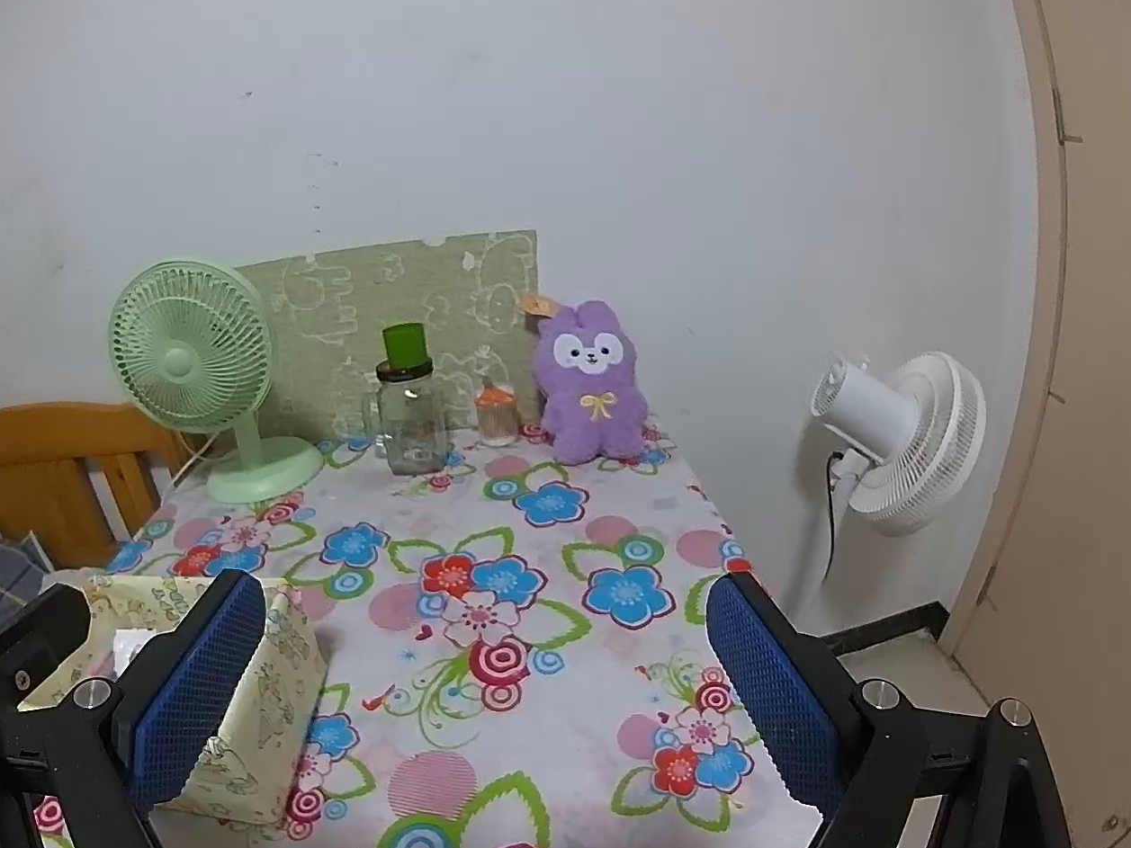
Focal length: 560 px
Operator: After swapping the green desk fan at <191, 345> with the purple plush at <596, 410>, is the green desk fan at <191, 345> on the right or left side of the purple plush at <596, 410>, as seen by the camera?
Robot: right
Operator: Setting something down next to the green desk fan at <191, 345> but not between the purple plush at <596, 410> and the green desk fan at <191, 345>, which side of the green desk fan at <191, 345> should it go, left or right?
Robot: left
